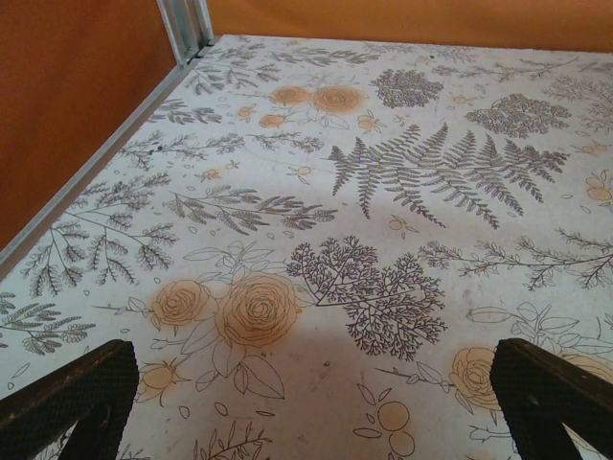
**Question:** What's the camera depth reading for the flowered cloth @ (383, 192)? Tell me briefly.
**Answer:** 23.3 cm, roughly.

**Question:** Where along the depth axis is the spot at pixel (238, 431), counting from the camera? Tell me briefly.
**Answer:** I'd say 15.0 cm.

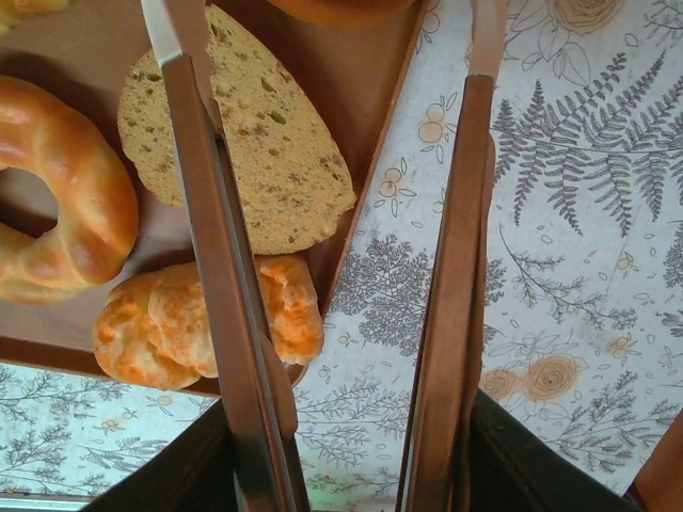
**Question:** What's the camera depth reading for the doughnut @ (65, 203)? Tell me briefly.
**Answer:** 18.6 cm, roughly.

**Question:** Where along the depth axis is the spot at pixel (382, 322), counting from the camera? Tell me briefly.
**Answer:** I'd say 26.1 cm.

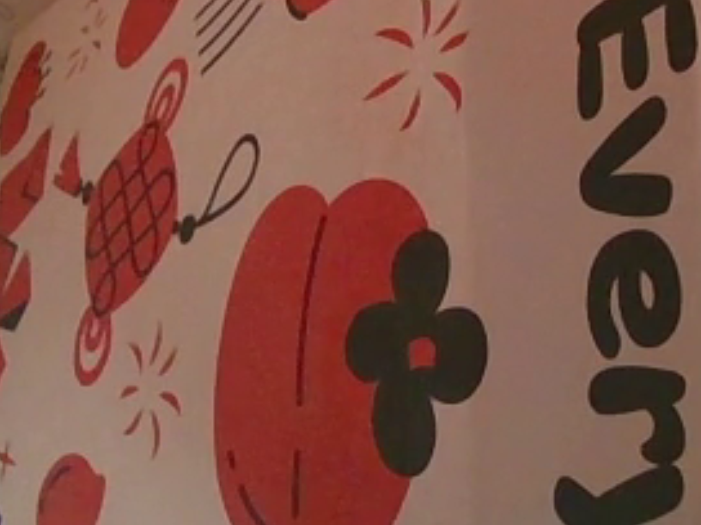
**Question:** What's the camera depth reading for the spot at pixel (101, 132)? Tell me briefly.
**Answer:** 22.9 cm, roughly.

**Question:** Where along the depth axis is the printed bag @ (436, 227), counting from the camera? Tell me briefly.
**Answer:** I'd say 12.8 cm.

